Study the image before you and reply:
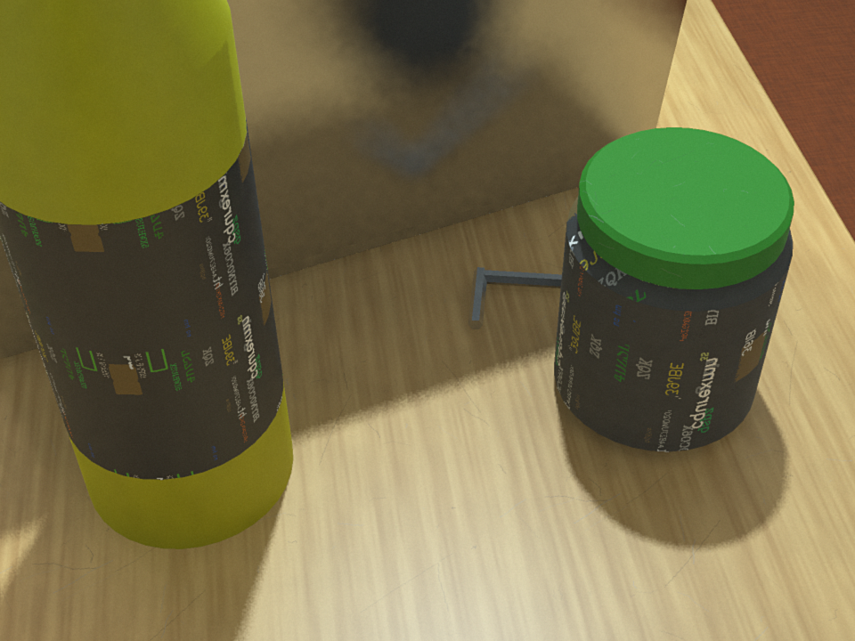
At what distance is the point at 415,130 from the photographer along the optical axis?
19.45 inches

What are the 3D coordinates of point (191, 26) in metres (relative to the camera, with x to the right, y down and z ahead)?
(-0.059, -0.074, 0.310)

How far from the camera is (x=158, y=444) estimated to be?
39.1 cm

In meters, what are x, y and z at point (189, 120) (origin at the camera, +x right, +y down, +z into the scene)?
(-0.061, -0.051, 0.318)

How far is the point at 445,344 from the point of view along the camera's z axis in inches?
19.69

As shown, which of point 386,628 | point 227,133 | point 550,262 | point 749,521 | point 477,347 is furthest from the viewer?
point 550,262

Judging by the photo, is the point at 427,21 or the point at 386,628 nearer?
the point at 386,628

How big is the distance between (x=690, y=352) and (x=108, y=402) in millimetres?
190

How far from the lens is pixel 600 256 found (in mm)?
409

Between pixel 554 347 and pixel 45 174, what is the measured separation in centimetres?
24.1

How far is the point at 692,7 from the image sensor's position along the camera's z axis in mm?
677

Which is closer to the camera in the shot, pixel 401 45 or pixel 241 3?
pixel 241 3

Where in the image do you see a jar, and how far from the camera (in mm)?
(671, 287), 399 mm

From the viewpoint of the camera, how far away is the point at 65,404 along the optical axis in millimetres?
394

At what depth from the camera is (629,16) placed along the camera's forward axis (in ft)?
1.626

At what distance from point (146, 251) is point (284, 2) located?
0.416 ft

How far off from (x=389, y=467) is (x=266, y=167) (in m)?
0.125

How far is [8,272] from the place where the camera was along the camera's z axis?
462mm
